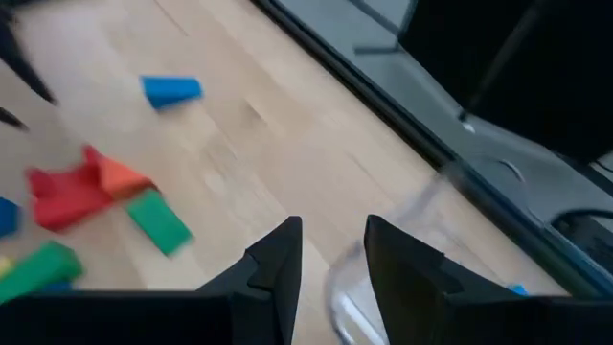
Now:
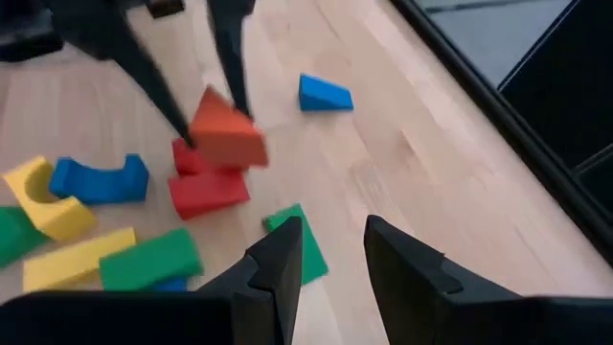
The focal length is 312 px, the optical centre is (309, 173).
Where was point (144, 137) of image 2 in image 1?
[4, 176]
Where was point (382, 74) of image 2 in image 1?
[226, 53]
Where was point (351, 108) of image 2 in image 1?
[199, 94]
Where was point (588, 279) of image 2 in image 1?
[409, 176]
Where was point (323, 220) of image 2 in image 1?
[184, 198]
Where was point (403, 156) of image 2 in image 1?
[250, 122]
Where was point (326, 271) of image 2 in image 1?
[190, 238]
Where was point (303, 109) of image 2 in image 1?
[155, 107]
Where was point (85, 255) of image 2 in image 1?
out of view
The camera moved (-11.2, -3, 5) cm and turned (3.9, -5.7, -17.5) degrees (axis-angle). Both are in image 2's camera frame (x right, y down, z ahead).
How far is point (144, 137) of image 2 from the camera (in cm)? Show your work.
In image 1: (4, 176)
Lens distortion: small
Corrected for the turn = (4, 176) rotated by (-3.9, 5.7, 17.5) degrees = (69, 116)
Parallax in x = 69 − 144 = -75 px
Pixels from centre = 69 − 309 = -240 px
Depth = (focal length × move right − pixels from centre × move ahead) ÷ parallax = (312 × (-11.2) − (-240) × 5) ÷ (-75) = (-3494.4 − (-1200)) ÷ (-75) = -2294.4 ÷ (-75) = 30.6 cm
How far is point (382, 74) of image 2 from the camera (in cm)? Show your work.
In image 1: (226, 53)
Lens distortion: small
Corrected for the turn = (226, 53) rotated by (-3.9, 5.7, 17.5) degrees = (295, 64)
Parallax in x = 295 − 382 = -87 px
Pixels from centre = 295 − 309 = -14 px
Depth = (focal length × move right − pixels from centre × move ahead) ÷ parallax = (312 × (-11.2) − (-14) × 5) ÷ (-87) = (-3494.4 − (-70)) ÷ (-87) = -3424.4 ÷ (-87) = 39.4 cm
